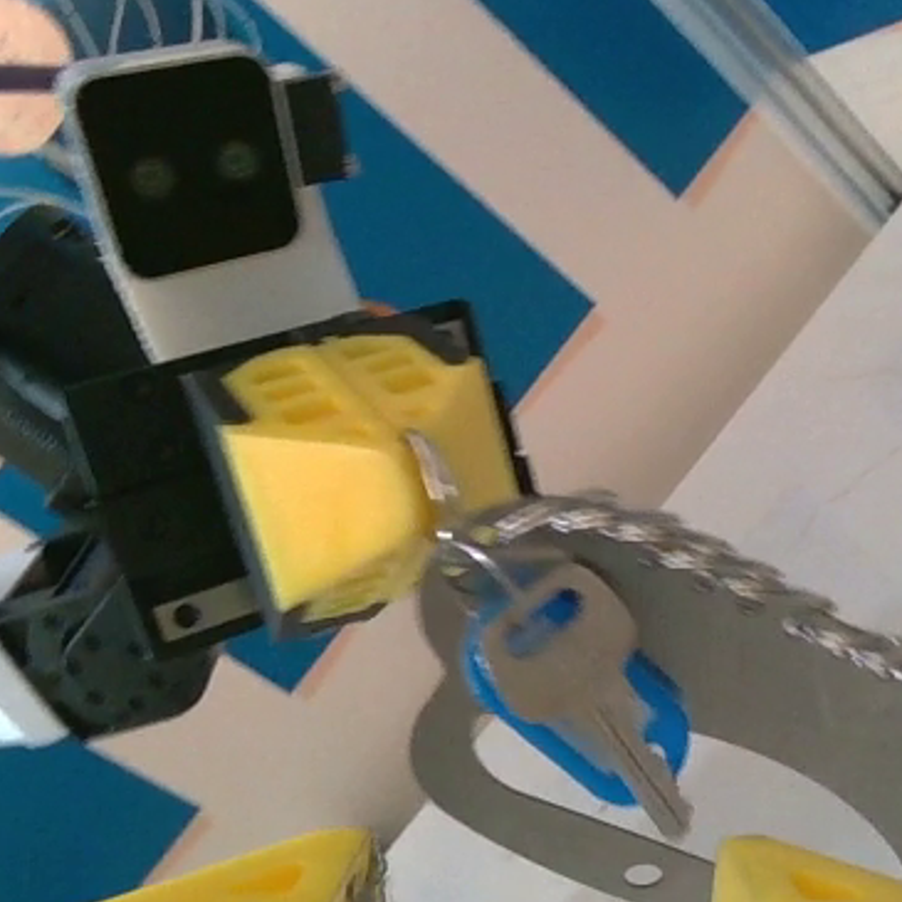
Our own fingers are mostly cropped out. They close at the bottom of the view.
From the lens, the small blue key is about 159 mm away.
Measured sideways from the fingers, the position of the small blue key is 20 mm to the right.
